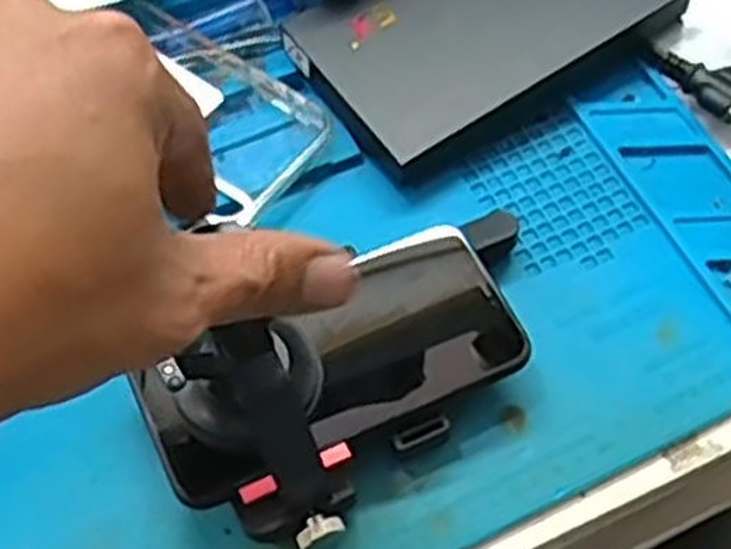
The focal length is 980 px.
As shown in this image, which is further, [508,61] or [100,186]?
[508,61]

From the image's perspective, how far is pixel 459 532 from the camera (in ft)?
1.218

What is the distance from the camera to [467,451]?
39.0 centimetres

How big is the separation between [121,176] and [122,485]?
210 millimetres

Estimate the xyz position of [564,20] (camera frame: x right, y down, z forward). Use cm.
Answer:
(9.8, -12.4, 48.9)

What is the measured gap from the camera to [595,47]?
484mm

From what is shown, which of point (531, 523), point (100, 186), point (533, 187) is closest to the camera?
point (100, 186)

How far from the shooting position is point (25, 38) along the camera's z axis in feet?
0.699

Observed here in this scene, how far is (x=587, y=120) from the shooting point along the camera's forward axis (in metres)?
0.480

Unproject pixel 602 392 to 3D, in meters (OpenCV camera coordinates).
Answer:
(0.099, 0.049, 0.400)

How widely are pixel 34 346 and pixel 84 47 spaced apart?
0.213 ft

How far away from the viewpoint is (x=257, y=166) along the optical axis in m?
0.453

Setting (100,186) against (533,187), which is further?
(533,187)

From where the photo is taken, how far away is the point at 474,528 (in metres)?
0.372

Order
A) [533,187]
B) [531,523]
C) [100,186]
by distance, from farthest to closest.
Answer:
[533,187], [531,523], [100,186]

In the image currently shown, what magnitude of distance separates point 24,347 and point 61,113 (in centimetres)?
4.8

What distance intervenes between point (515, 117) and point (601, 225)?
0.072 meters

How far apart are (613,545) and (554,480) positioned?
115 millimetres

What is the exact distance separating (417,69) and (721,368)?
0.650 feet

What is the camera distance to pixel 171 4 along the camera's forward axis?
51.6cm

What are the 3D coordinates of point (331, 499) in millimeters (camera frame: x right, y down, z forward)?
(-13, 85, 363)

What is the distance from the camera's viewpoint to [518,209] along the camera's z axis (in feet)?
1.487

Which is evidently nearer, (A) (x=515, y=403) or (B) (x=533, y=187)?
(A) (x=515, y=403)
